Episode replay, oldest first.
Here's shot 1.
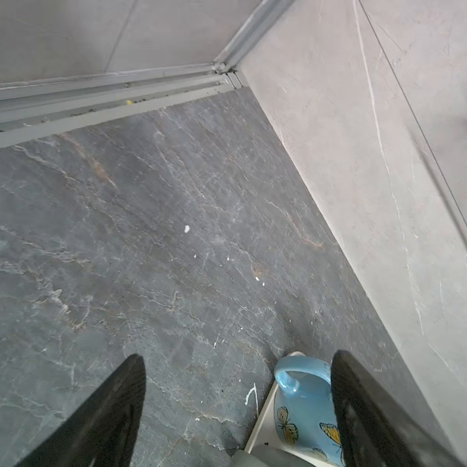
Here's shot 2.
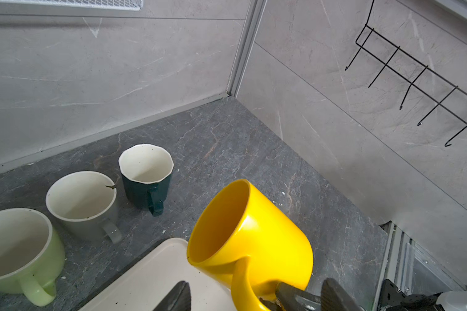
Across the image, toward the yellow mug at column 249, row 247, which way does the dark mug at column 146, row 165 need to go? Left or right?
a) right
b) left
a)

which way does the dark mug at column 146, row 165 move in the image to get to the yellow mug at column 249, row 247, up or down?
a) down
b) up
a)

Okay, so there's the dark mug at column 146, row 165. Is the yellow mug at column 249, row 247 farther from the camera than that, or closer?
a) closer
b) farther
a)

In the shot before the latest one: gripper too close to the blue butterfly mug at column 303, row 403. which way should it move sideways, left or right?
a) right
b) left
b)

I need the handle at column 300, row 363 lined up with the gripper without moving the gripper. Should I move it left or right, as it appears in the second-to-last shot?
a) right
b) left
b)

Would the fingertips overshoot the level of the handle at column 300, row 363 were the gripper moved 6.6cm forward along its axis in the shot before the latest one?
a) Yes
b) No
b)

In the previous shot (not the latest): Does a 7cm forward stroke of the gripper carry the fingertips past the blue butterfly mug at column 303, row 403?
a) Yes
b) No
b)

